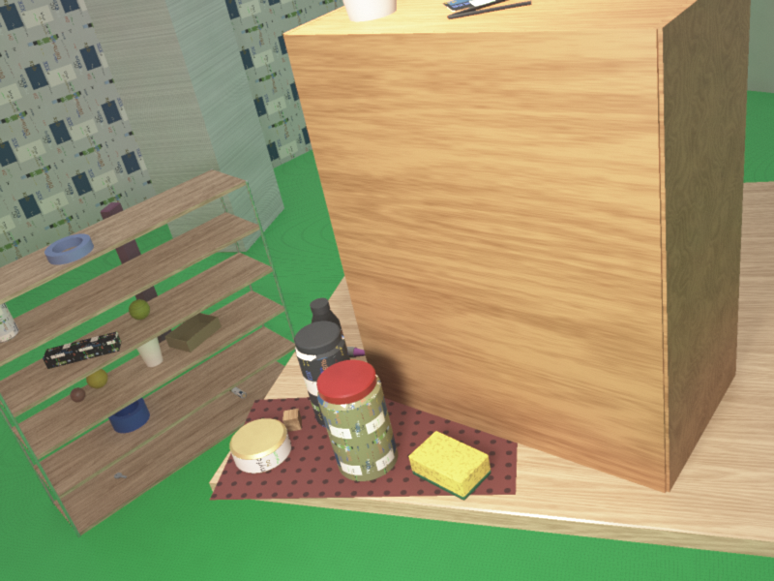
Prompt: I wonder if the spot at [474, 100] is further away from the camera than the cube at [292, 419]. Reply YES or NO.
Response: NO.

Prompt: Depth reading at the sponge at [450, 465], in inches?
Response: 40.2 inches.

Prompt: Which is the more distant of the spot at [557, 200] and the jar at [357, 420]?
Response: The jar at [357, 420].

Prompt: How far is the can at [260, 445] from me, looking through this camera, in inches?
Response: 44.3 inches.

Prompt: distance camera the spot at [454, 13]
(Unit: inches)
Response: 33.7 inches.

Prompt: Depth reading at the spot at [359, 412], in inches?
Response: 39.7 inches.

